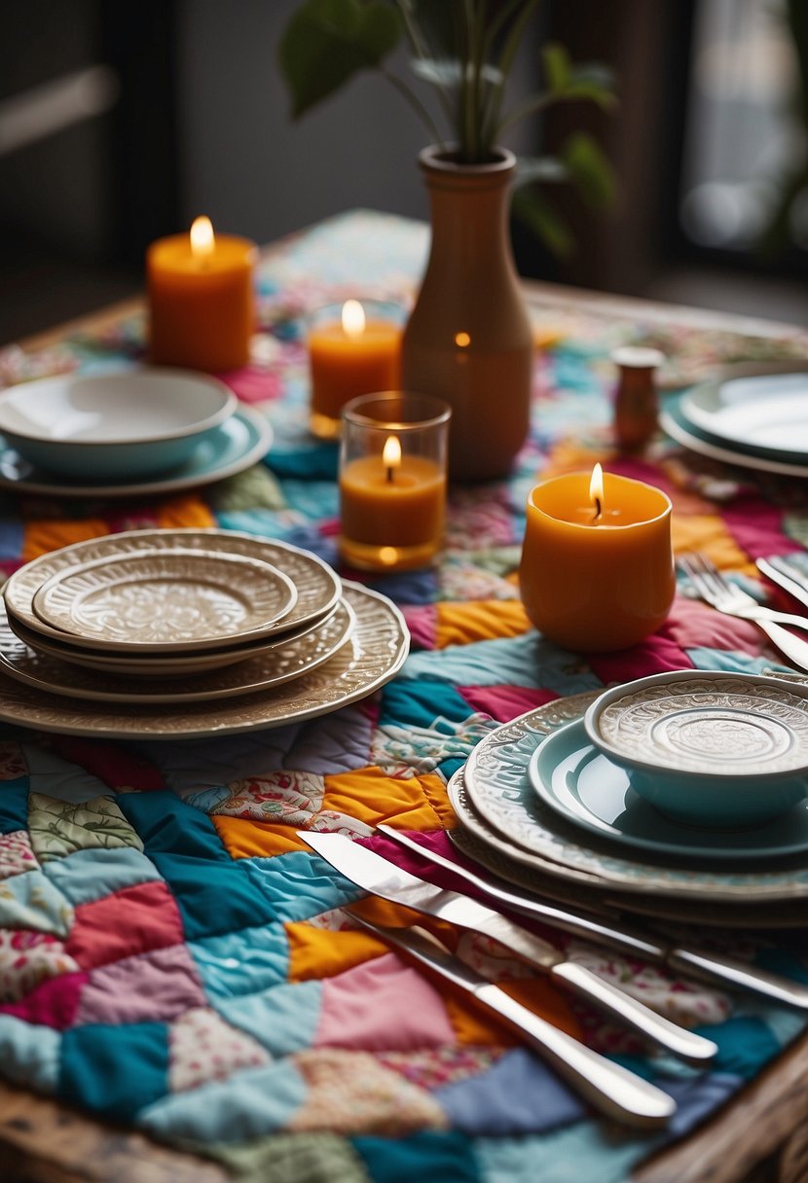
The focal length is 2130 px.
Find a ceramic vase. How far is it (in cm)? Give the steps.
Pixel: (471, 317)
Edge pixels: (450, 154), (480, 478)
Apparent size = √((480 − 450)² + (478 − 154)²) = 325 px
Actual size ≈ 18.9 cm
Depth = focal length × actual size / apparent size = 2130 × 18.9 / 325 = 123.9 cm
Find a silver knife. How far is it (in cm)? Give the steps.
Pixel: (507, 934)
Edge pixels: (298, 831), (714, 1055)
Apparent size = √((714 − 298)² + (1055 − 831)²) = 472 px
Actual size ≈ 18.7 cm
Depth = focal length × actual size / apparent size = 2130 × 18.7 / 472 = 84.4 cm
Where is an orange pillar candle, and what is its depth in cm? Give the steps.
Pixel: (598, 559)
Edge pixels: (598, 465), (598, 652)
Apparent size = 652 − 465 = 187 px
Actual size ≈ 9.1 cm
Depth = focal length × actual size / apparent size = 2130 × 9.1 / 187 = 103.7 cm
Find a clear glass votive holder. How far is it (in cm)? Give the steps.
Pixel: (391, 481)
Edge pixels: (386, 570), (396, 390)
Apparent size = √((396 − 386)² + (570 − 390)²) = 180 px
Actual size ≈ 9.7 cm
Depth = focal length × actual size / apparent size = 2130 × 9.7 / 180 = 114.8 cm
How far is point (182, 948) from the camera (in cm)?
85.2
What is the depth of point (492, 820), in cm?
88.1
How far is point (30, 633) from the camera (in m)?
0.984
